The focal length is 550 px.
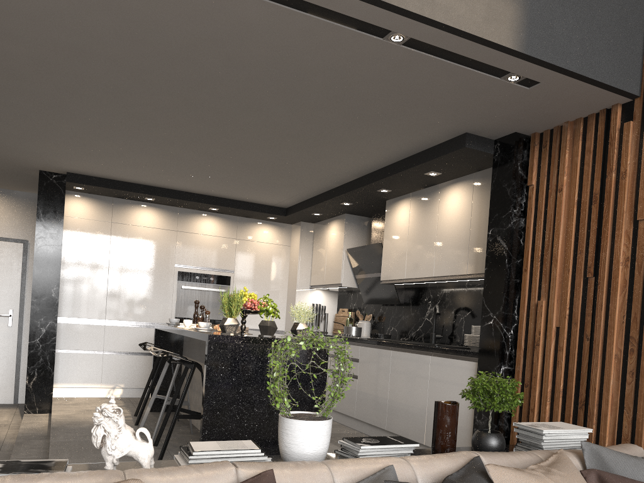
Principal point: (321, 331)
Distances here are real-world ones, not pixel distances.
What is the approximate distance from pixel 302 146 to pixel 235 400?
2042 mm

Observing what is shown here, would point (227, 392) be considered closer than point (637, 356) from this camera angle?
No

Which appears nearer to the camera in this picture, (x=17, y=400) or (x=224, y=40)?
(x=224, y=40)

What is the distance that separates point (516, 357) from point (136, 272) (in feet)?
14.8

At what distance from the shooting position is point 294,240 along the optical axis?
716cm

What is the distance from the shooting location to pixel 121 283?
6.37 metres

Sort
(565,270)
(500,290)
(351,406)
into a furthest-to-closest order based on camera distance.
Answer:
(351,406) > (500,290) > (565,270)

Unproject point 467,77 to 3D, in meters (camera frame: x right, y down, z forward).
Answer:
(0.78, -1.36, 2.95)

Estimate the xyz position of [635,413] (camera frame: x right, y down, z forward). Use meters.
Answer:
(1.69, 0.44, 2.97)

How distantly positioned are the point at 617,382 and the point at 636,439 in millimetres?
323

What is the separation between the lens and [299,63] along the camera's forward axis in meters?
2.93

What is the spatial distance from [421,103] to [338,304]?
4067 millimetres

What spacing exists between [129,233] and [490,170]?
4155 mm

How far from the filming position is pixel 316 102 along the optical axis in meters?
3.43

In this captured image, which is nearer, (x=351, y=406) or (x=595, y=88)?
(x=595, y=88)

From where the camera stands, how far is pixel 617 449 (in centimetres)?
251

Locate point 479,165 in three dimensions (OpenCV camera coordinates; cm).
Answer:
(119, -125, 415)

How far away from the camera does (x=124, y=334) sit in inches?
252

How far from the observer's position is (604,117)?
10.6ft

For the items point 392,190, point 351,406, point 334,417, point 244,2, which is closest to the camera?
point 244,2

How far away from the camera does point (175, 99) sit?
354 centimetres

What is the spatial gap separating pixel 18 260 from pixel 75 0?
5.14 m

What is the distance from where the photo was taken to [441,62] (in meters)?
2.81
